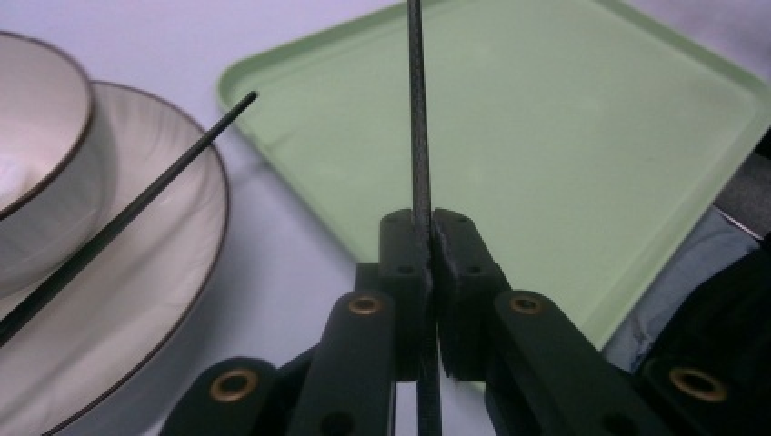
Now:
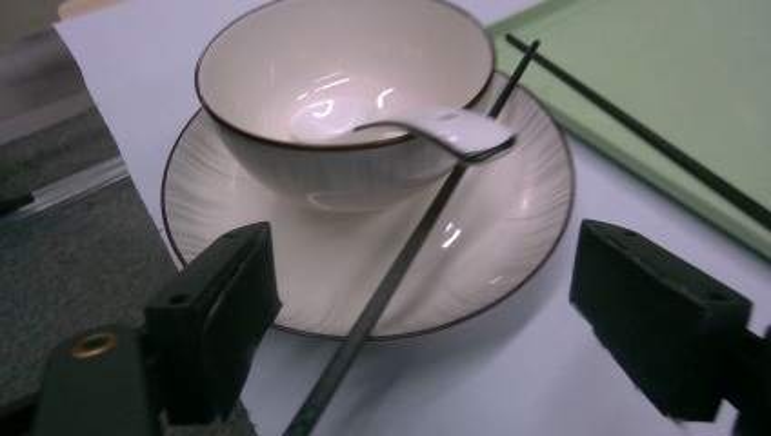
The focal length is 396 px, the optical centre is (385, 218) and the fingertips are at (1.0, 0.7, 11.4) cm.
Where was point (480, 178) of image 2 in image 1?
[158, 251]
